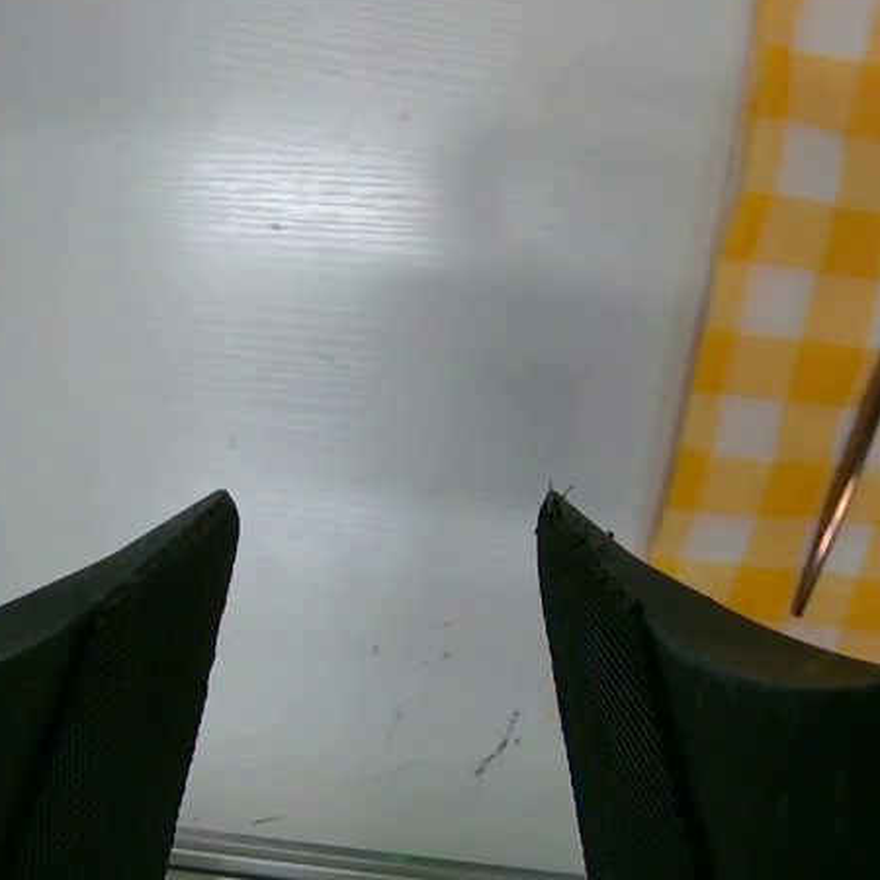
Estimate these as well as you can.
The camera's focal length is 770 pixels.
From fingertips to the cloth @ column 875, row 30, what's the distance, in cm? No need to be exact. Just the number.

26

